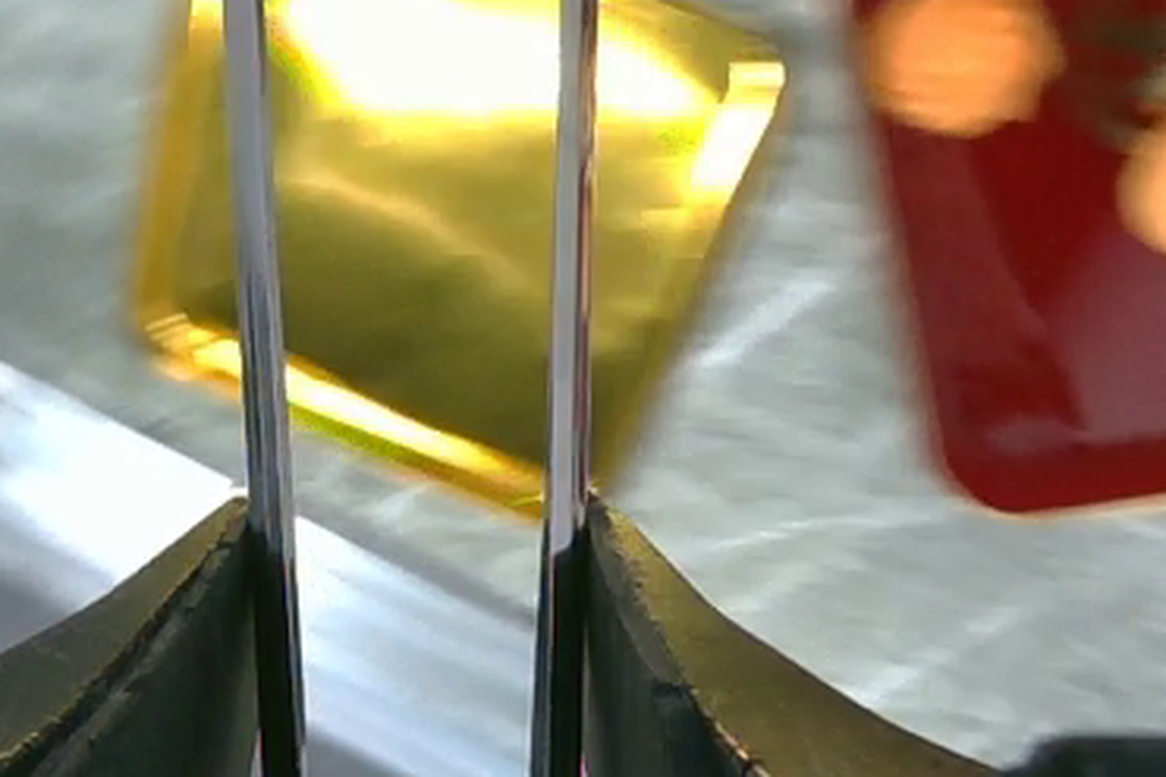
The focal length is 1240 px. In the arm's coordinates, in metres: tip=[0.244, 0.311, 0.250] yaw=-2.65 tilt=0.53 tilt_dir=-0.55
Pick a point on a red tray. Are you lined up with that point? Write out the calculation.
Red tray: at (1164, 130)
Where the gripper would land: (685, 115)
Offset right in the image ≈ 0.125 m
Offset up in the image ≈ 0.005 m
Image right, in the arm's axes = (cos(yaw), sin(yaw)) = (cos(-2.65), sin(-2.65)) = (-0.882, -0.472)
Image up, in the arm's axes = (-sin(yaw), cos(yaw)) = (0.472, -0.882)
Move = offset right × image right + offset up × image up = 0.125 × (-0.882, -0.472) + 0.005 × (0.472, -0.882) = (-0.108, -0.063) m
Goal = tip + move = (0.244, 0.311) + (-0.108, -0.063) = (0.136, 0.248) m
Length of the move = √((-0.108)² + (-0.063)²) = 0.125 m
Lined up (within 0.02 m)? 0.125 ≥ 0.02, so no
